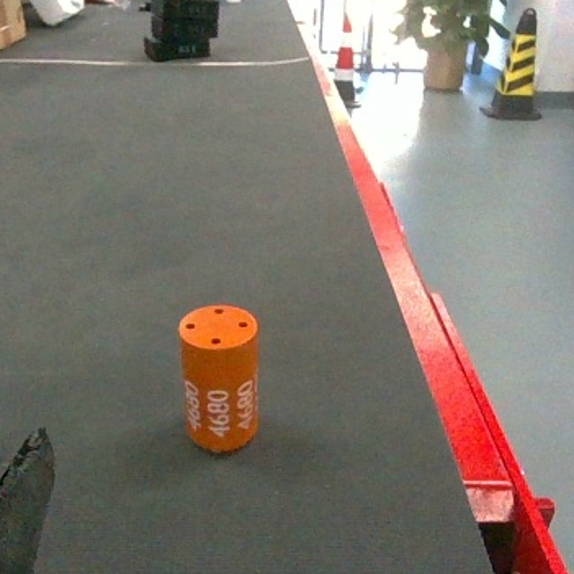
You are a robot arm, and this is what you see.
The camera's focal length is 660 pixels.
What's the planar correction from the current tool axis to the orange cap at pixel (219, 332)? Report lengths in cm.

3.4 centimetres left, 12.5 centimetres down.

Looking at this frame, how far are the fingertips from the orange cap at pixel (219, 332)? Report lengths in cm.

26.4 centimetres.

